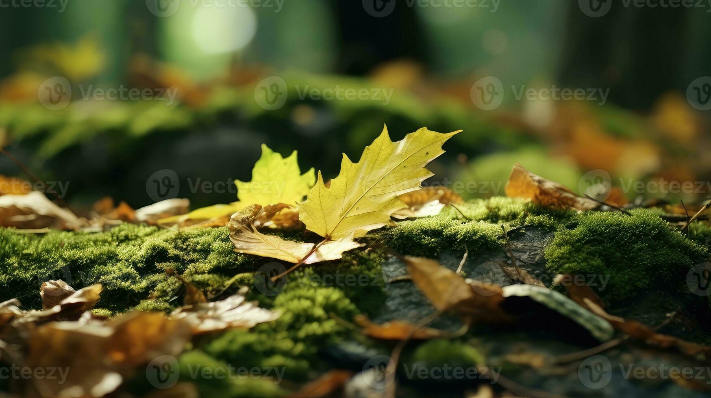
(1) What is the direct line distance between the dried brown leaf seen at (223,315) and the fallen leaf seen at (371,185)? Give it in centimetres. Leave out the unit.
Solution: 9.8
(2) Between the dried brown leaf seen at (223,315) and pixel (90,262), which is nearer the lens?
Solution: dried brown leaf seen at (223,315)
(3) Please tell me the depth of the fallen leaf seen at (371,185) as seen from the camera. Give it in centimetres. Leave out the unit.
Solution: 28.8
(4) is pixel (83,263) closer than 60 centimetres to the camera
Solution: Yes.
